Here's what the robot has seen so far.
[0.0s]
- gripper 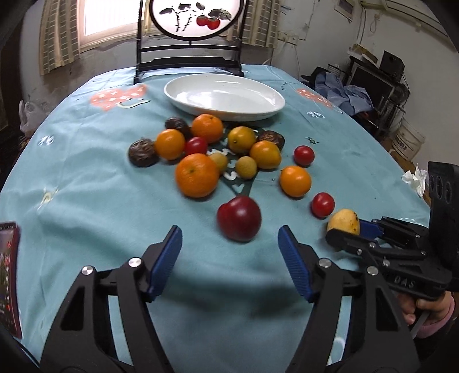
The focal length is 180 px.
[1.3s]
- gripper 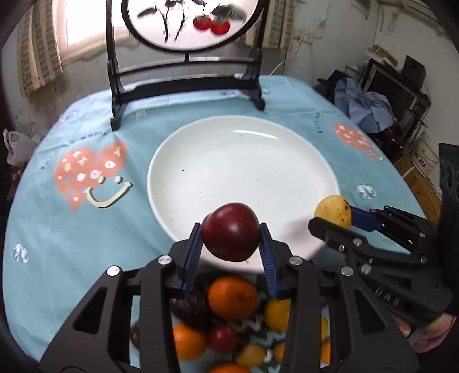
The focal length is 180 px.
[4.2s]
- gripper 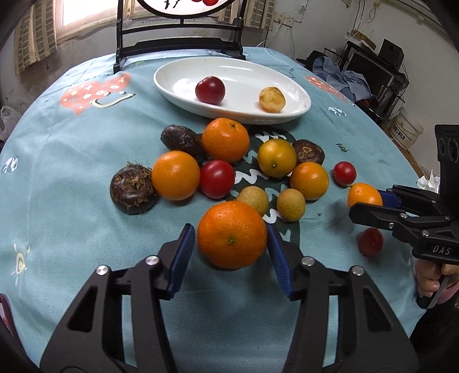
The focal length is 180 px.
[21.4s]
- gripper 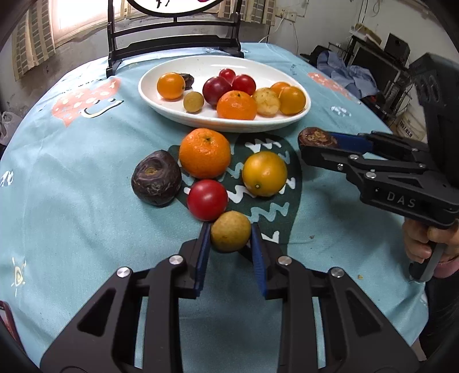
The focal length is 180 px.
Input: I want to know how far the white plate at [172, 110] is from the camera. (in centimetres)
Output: Approx. 15.4 cm.
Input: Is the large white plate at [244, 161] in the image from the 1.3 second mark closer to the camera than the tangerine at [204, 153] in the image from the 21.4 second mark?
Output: Nope.
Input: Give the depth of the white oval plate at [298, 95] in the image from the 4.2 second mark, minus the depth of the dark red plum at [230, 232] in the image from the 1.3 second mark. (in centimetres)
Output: 17.4 cm.
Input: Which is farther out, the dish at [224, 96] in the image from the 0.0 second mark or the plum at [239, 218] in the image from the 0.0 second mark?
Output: The dish.
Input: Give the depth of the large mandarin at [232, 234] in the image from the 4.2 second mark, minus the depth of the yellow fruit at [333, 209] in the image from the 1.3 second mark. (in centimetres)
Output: -3.2 cm.
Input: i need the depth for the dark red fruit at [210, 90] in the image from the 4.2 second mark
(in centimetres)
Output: Approx. 19.7 cm.
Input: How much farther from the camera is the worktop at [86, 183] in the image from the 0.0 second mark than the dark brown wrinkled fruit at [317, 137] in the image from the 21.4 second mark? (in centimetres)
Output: 2.3 cm.
